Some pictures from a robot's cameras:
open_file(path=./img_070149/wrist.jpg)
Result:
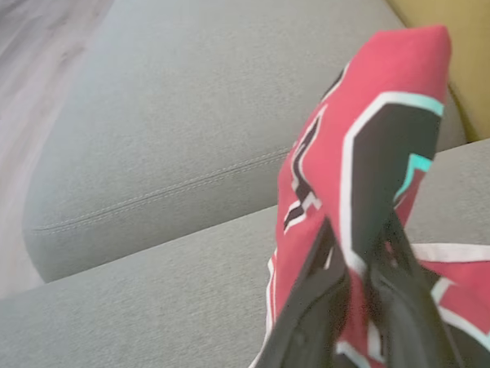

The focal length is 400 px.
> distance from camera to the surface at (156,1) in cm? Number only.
83.6
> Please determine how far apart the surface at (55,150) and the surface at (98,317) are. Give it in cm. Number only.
32.2
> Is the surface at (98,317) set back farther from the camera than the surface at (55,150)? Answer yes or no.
No
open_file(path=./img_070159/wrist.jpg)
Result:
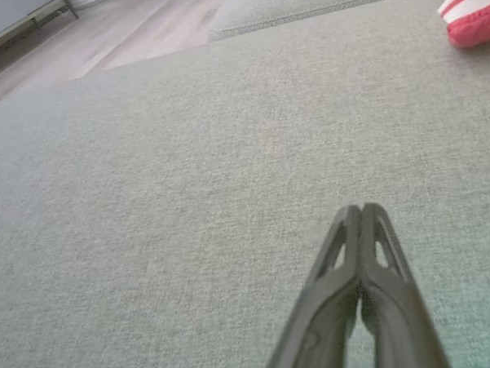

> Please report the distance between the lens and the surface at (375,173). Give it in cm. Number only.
17.7
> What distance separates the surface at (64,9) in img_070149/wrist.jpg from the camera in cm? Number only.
244.6
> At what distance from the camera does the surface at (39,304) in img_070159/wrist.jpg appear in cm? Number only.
20.8
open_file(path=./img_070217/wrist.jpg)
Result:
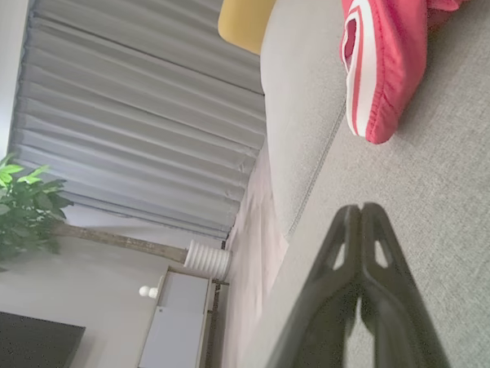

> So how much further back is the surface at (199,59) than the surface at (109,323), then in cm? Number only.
62.1
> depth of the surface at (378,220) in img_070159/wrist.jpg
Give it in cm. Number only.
9.1
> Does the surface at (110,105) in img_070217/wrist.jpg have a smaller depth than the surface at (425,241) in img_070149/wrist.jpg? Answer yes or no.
No
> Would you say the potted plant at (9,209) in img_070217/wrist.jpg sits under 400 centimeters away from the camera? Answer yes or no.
Yes
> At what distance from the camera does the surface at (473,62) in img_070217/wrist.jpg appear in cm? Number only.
18.7
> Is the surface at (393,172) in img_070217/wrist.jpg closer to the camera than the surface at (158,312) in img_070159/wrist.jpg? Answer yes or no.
No
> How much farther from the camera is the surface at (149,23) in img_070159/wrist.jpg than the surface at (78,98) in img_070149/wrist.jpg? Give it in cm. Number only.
162.1
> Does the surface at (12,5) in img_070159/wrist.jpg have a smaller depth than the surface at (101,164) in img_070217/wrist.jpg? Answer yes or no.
Yes
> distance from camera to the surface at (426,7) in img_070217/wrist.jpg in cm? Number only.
19.9
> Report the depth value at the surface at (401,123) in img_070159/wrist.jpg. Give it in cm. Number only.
19.5
